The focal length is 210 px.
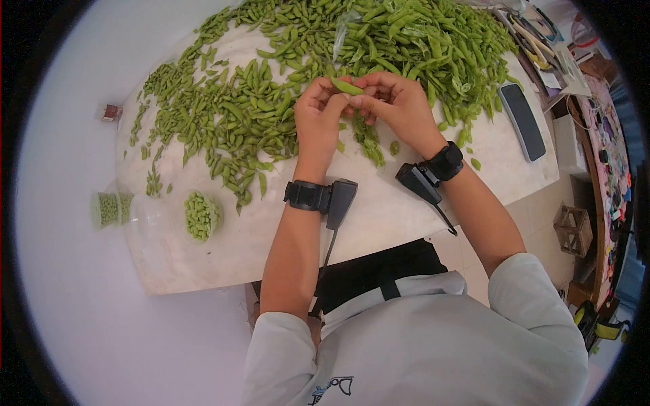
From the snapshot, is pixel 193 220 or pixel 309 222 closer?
pixel 309 222

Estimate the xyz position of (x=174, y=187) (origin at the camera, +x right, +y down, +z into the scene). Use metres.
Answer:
(-0.356, -0.057, 0.362)

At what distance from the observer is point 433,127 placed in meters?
0.215

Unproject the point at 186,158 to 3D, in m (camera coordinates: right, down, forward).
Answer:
(-0.310, -0.115, 0.345)

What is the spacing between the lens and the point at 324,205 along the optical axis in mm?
285

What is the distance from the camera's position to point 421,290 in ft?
1.165

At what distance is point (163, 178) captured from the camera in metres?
0.366

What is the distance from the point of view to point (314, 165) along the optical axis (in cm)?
25.5

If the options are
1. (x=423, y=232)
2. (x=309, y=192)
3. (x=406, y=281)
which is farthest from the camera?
(x=406, y=281)

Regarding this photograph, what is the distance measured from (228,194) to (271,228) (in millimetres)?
104

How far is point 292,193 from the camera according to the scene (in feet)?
0.861

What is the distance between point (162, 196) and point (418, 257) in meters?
0.614

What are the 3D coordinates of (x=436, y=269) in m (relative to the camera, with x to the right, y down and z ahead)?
(0.243, 0.134, 0.435)

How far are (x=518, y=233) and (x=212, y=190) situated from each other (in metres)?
0.538

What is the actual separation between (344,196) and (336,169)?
52 mm

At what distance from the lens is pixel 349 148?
1.002 ft

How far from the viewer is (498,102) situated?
10.03 inches

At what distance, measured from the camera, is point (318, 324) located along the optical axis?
543 mm

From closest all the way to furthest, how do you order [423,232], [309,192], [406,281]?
1. [309,192]
2. [423,232]
3. [406,281]

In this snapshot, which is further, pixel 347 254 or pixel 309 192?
pixel 347 254

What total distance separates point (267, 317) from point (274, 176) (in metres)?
0.220

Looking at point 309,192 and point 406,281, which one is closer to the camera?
point 309,192

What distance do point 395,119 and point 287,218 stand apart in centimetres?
18.7
